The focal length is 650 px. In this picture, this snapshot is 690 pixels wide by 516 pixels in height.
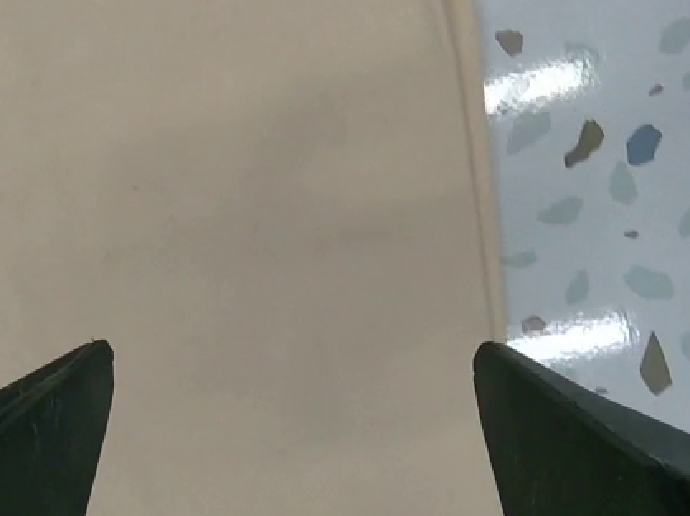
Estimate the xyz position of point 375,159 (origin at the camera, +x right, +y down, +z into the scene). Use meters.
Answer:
(0.012, -0.039, 0.261)

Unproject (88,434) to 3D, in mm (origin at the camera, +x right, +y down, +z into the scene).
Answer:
(-52, 36, 128)

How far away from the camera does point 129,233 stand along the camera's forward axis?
266mm

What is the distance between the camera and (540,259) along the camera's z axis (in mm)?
268

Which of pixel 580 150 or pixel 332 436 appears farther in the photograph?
pixel 332 436

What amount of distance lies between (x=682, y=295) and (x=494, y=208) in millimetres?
84

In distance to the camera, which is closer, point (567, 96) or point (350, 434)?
point (567, 96)

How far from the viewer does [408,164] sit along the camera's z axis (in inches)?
10.29

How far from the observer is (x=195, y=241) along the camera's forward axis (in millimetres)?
267

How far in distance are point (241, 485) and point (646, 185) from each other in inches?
8.30

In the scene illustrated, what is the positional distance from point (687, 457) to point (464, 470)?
8.36 inches

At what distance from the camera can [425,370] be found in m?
0.276

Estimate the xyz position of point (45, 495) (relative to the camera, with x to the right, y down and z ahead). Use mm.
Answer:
(-51, 40, 105)

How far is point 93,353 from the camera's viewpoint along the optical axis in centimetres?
13.2

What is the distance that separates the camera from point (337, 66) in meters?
0.255

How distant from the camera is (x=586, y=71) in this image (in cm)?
25.5

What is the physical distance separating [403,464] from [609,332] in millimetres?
103

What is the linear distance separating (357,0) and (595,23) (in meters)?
0.090

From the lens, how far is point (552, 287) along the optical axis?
270mm

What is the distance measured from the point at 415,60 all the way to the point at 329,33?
0.114 ft

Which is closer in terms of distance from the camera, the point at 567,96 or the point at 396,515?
the point at 567,96
